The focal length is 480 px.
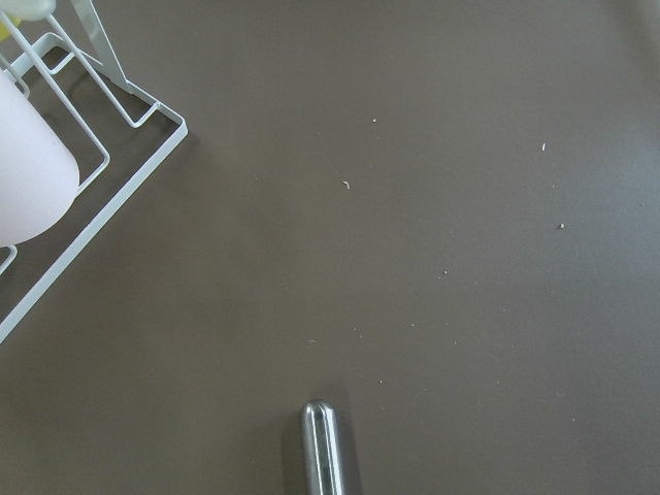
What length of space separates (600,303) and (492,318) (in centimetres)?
9.1

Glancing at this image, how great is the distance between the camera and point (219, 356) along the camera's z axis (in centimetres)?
32.6

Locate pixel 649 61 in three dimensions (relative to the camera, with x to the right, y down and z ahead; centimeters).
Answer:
(30.3, -18.0, 45.4)

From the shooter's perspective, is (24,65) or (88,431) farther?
(24,65)

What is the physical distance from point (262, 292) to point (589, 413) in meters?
0.252

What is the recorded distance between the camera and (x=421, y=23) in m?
0.433

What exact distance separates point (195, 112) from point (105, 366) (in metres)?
0.199

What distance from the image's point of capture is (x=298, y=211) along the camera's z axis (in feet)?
1.194

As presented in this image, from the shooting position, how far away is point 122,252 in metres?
0.338

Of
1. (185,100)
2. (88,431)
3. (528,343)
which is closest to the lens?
(88,431)

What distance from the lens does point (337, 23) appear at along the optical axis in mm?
421

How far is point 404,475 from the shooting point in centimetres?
31.9

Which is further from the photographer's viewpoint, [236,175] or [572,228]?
[572,228]

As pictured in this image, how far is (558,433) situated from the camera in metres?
0.340

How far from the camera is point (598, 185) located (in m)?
0.405

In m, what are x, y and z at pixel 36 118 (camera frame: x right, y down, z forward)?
(-0.144, -0.065, 0.234)

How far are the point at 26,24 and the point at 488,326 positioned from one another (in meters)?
0.433

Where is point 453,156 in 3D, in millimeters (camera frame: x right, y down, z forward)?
(101, -78, 396)

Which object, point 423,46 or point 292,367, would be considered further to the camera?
point 423,46

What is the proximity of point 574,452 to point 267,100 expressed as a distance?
1.147ft

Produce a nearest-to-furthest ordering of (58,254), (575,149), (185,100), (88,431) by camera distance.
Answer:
1. (88,431)
2. (58,254)
3. (185,100)
4. (575,149)

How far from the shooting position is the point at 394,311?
350 mm

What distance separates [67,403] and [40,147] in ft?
0.550
